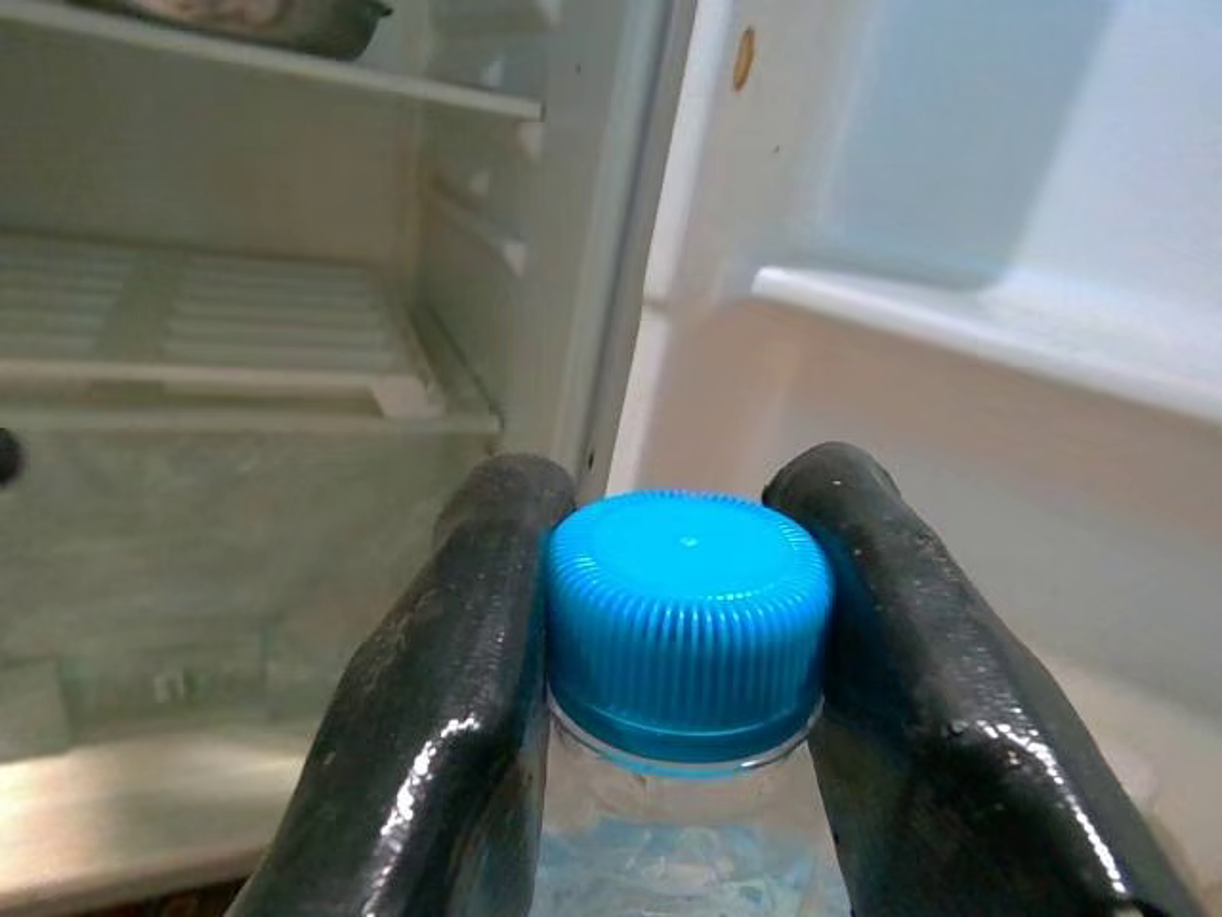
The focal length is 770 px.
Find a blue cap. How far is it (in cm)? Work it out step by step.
Pixel: (688, 623)
Endpoints: (549, 622), (826, 635)
Apparent span = √((826 - 549)² + (635 - 622)²) = 277 px
True span ≈ 2.5 cm
Distance from the camera = focal length × true span / apparent span = 770 × 2.5 / 277 = 6.9 cm
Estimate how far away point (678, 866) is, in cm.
8.3
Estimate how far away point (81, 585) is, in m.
0.41
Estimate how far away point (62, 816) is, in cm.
41.2
